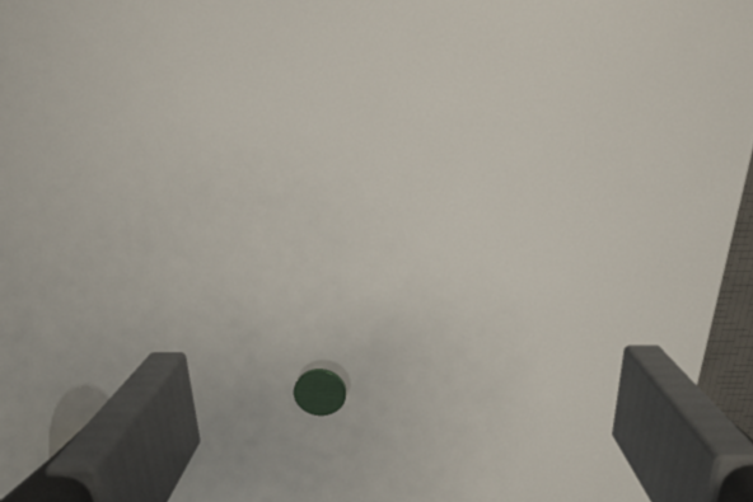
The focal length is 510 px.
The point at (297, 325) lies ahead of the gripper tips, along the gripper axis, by 3.1 in.
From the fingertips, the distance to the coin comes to 3.9 in.
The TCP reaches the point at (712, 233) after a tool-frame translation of 4.0 in to the right, 0.2 in up and 3.1 in forward.
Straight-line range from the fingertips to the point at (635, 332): 4.6 in.
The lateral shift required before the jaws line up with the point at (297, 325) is 1.5 in to the left.
